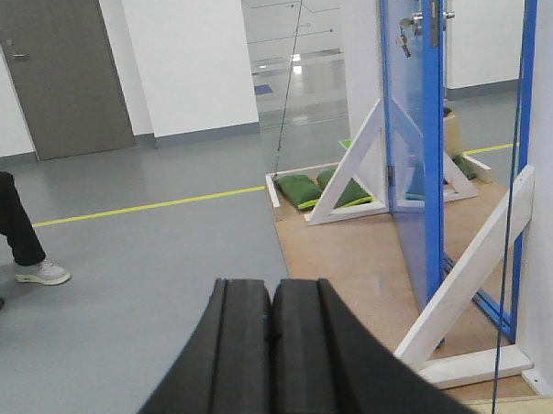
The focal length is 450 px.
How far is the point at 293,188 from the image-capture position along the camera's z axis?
2.57 metres

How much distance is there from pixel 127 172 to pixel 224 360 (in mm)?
3774

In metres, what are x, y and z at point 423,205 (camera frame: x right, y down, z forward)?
(0.387, -0.004, 1.209)

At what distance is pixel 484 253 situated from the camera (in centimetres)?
114.5

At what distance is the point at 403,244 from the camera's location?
1.86m

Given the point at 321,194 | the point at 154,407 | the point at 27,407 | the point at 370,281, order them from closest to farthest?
1. the point at 154,407
2. the point at 27,407
3. the point at 370,281
4. the point at 321,194

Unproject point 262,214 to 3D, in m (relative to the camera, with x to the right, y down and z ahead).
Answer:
(-0.077, 0.043, 2.516)

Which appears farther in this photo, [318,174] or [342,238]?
[318,174]

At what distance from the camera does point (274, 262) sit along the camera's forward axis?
6.658 ft

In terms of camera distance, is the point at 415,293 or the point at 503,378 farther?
the point at 415,293

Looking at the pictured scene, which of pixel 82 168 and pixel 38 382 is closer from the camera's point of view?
pixel 38 382

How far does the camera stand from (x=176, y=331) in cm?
167.7

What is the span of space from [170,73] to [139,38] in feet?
1.24

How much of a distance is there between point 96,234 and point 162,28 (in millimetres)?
2107

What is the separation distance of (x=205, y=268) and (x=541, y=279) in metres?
1.34

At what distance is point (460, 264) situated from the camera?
46.18 inches

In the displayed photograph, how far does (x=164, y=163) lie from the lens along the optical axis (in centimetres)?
374.9

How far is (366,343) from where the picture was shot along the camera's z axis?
0.09 meters

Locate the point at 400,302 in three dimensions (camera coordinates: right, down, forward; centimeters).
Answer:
(43.7, 33.8, 162.8)

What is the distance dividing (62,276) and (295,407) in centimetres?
230.7

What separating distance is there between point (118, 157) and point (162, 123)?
510 mm

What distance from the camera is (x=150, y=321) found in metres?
1.75

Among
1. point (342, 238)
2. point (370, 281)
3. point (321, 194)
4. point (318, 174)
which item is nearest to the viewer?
point (370, 281)
